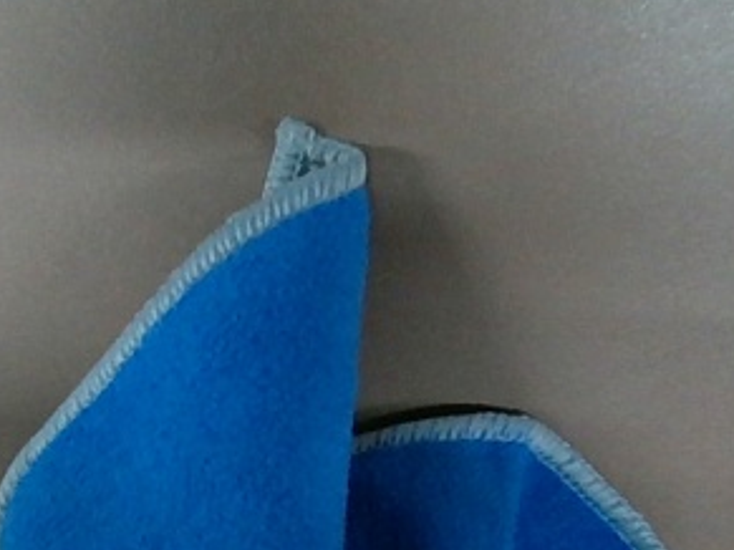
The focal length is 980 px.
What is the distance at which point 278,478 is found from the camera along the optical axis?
17.0 cm

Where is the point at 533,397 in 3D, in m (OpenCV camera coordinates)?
(0.035, 0.027, 0.212)

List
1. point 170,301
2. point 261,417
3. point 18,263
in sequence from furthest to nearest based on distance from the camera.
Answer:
1. point 18,263
2. point 170,301
3. point 261,417

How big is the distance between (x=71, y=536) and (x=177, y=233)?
6.8 cm

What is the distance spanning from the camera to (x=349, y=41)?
197mm

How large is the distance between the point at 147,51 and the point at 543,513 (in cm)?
12.9

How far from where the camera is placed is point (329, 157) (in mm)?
201

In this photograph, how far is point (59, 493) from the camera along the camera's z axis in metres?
0.193

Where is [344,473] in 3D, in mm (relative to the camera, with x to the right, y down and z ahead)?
(-4, 36, 173)

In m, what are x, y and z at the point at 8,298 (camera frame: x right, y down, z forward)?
(-0.082, 0.005, 0.219)

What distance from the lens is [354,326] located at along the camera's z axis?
7.16 inches

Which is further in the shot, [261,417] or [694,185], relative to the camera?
[694,185]

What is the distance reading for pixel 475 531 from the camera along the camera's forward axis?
7.87 inches

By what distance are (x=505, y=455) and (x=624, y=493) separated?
0.098ft

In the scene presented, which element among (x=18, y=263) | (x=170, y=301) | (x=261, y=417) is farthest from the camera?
(x=18, y=263)

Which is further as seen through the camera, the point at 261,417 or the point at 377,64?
the point at 377,64

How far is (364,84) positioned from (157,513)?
93 millimetres

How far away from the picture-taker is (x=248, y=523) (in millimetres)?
169

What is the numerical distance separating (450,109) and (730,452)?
94 millimetres

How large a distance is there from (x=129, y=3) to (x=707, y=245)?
12.4 centimetres

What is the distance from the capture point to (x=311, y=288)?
0.180 metres

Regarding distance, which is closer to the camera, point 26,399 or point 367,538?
point 367,538

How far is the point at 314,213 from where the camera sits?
0.184m
